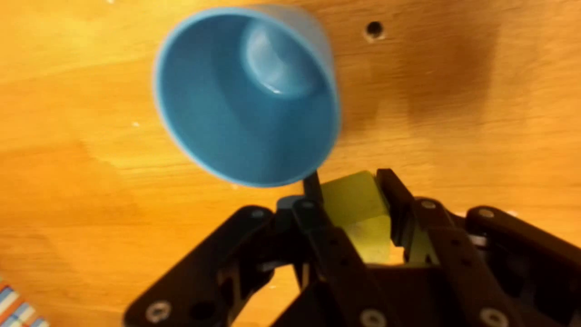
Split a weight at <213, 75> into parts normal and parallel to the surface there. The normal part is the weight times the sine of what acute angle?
about 6°
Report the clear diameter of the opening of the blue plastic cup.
about 6.5 centimetres
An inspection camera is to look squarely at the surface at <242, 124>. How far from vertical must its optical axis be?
about 80°
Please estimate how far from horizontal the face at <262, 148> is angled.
about 80°
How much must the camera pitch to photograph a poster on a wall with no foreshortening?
about 55°
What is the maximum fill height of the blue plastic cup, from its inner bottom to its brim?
about 7.4 centimetres
